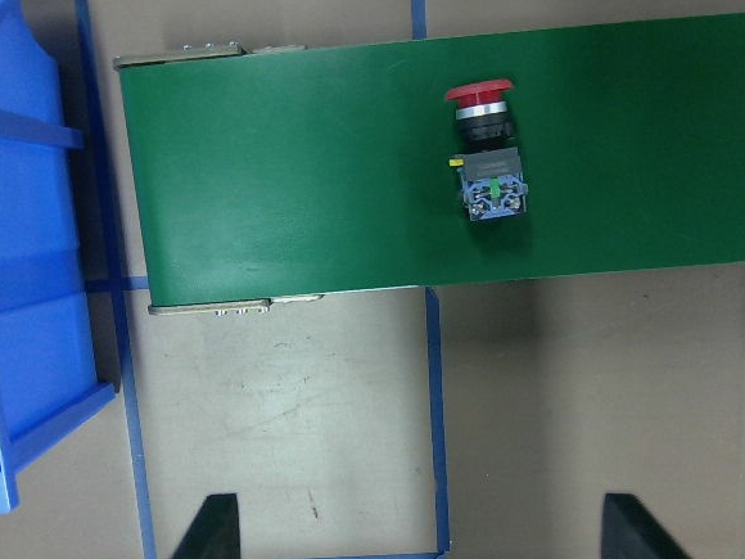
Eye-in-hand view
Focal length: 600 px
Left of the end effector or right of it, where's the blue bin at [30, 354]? left
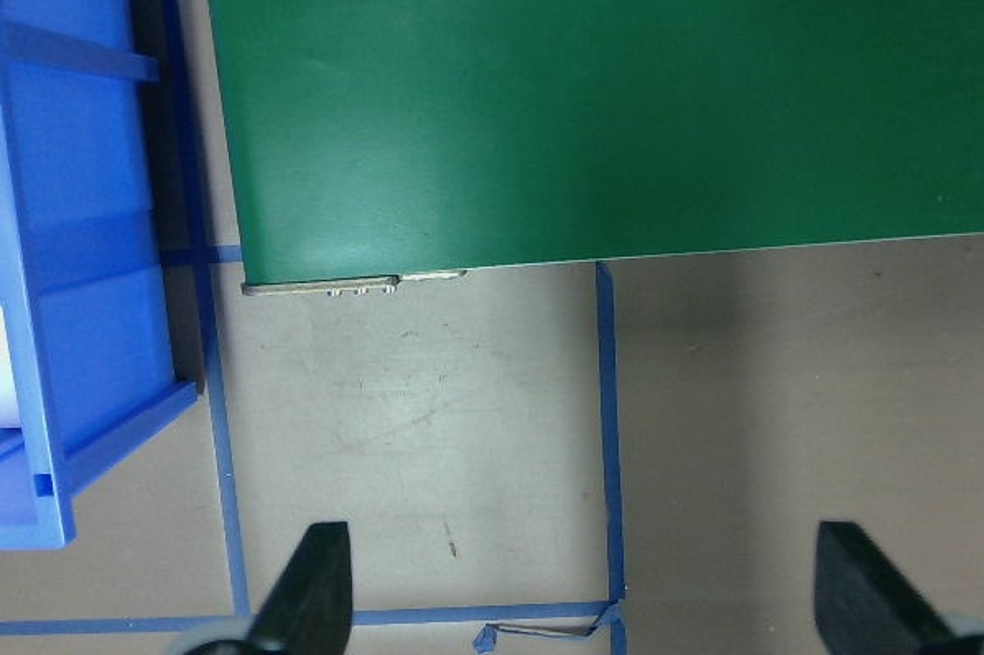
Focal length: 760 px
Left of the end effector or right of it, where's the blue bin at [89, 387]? left
